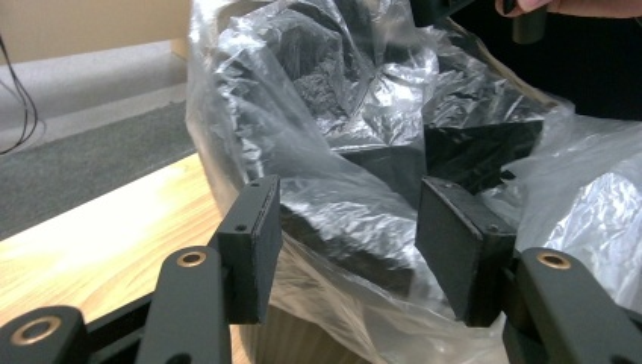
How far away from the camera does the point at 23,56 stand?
118.6cm

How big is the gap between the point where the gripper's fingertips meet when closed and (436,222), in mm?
30

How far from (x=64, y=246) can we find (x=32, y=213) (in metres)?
1.03

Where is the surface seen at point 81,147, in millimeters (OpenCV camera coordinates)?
(-1022, -143, 1396)

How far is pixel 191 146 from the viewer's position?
1543 millimetres

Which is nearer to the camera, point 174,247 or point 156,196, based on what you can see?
point 174,247

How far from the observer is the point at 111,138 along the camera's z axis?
1.47m

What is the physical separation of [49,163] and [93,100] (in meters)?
0.49

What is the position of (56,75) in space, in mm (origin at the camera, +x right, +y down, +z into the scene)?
(-1418, -572, 1757)

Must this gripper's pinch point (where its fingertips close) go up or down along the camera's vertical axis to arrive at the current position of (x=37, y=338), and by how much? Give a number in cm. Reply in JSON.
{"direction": "down", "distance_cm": 1.7}

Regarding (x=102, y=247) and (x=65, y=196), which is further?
(x=65, y=196)

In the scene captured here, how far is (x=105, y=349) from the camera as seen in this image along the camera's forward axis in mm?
58

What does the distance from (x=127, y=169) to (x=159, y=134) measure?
0.27m

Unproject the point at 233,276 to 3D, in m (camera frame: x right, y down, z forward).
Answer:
(-0.019, 0.022, 0.074)

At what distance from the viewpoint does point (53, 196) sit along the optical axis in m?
1.19

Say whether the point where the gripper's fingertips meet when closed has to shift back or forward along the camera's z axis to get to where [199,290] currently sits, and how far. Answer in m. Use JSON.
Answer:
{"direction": "back", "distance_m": 0.053}

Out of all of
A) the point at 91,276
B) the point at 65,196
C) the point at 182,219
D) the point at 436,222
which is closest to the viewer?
the point at 436,222

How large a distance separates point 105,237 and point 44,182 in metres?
1.14

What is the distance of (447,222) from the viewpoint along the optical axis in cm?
8.7

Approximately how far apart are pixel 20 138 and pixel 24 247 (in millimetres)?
1384

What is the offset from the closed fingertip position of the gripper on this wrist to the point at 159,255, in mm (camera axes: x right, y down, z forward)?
(-202, 82, 279)

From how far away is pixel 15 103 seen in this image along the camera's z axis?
1524mm

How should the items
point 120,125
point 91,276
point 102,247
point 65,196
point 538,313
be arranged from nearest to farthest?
1. point 538,313
2. point 91,276
3. point 102,247
4. point 65,196
5. point 120,125

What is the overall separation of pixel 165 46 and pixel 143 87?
579 millimetres

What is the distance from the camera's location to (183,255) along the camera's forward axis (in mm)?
69

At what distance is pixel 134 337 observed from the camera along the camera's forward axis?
0.06 meters

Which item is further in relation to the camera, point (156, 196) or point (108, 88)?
point (108, 88)
